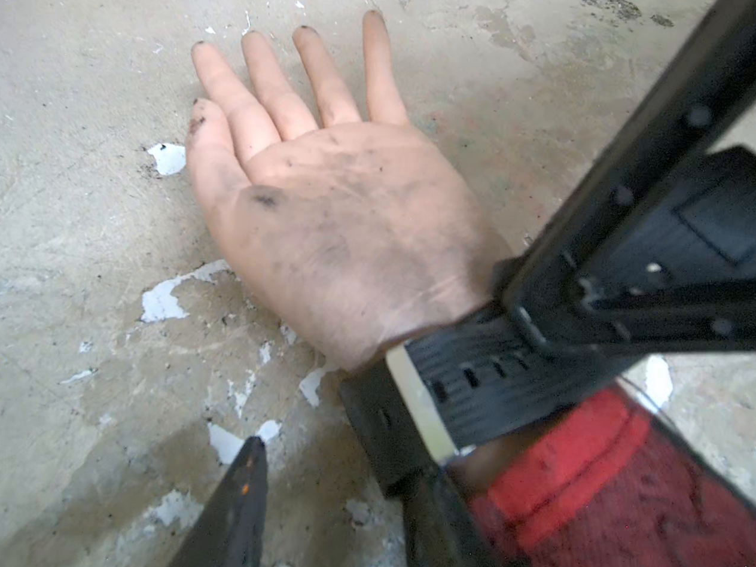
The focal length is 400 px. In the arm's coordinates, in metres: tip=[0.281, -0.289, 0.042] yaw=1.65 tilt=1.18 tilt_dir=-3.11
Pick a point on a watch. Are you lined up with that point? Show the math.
Watch: at (469, 378)
Spot straight below the gripper: (327, 489)
Gap right in the picture ≈ 0.026 m
Gap up in the picture ≈ 0.010 m
Picture right, in the arm's axes = (cos(yaw), sin(yaw)) = (cos(1.65), sin(1.65)) = (-0.079, 0.997)
Picture up, in the arm's axes = (-sin(yaw), cos(yaw)) = (-0.997, -0.079)
Move = gap right × picture right + gap up × picture up = 0.026 × (-0.079, 0.997) + 0.010 × (-0.997, -0.079) = (-0.012, 0.025) m
Goal = tip + move = (0.281, -0.289) + (-0.012, 0.025) = (0.269, -0.264) m
Distance to move = √((-0.012)² + 0.025²) = 0.028 m
Lined up (within 0.02 m)? 0.028 ≥ 0.02, so no
